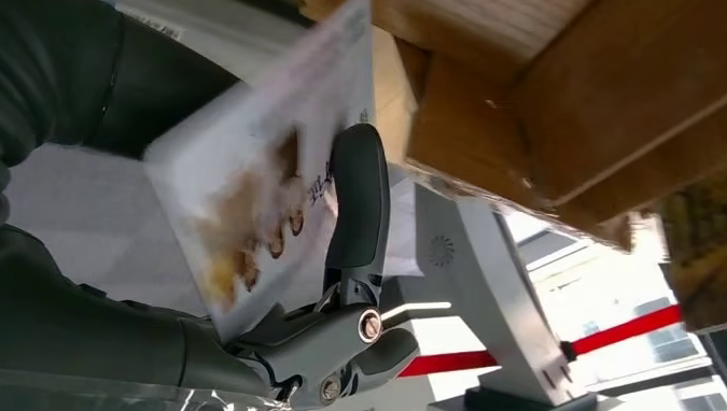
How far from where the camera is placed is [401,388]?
3238 mm

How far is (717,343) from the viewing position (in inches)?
117.58

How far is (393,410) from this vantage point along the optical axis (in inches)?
128.09

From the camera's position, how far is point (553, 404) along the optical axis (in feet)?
3.625

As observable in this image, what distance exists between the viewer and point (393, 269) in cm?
329.2

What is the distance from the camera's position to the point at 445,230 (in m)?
1.383

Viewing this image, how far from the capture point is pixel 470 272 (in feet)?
4.285

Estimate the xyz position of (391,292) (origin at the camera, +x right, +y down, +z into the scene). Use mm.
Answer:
(202, 642, 3430)

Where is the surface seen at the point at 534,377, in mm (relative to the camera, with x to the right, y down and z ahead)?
(417, 421, 1144)

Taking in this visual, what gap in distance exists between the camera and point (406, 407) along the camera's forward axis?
3.187 m

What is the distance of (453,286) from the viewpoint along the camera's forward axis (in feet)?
4.381
